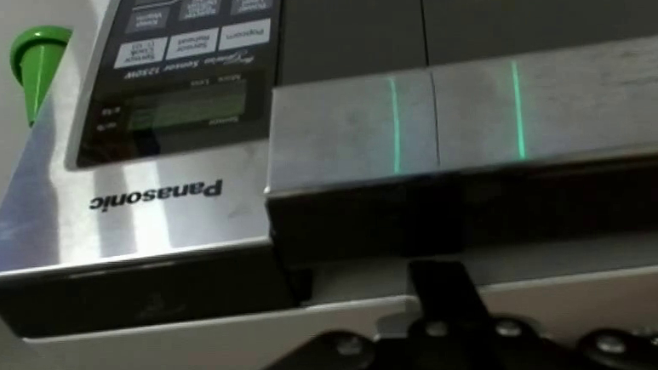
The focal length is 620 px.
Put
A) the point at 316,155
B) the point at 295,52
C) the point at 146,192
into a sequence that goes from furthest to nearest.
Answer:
1. the point at 295,52
2. the point at 146,192
3. the point at 316,155

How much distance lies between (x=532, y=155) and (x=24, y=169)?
6.18 inches

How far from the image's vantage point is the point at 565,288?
16.6 cm

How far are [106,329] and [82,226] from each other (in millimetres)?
33

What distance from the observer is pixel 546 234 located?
0.16m

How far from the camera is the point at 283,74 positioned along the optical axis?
0.679ft

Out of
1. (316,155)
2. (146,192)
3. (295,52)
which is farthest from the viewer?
(295,52)

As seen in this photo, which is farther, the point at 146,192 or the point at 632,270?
the point at 146,192

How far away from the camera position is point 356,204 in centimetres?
15.4

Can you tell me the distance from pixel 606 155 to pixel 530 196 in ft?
0.06

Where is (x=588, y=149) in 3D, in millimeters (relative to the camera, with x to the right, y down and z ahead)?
(61, -8, 148)

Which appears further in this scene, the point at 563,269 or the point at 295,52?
the point at 295,52

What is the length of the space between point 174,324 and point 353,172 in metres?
0.07

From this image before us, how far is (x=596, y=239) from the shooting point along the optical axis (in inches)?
6.45

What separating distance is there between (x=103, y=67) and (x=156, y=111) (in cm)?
4.2

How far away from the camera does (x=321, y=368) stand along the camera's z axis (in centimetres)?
11.0

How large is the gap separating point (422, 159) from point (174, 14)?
140 mm

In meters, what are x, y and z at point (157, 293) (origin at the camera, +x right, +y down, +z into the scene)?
(-0.048, 0.030, 0.173)

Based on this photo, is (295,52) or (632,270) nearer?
(632,270)

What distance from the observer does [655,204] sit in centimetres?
15.2

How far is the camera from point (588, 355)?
116 mm

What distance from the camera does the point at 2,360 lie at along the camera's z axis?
2.565 feet

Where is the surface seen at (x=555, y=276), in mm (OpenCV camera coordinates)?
(60, 24, 164)
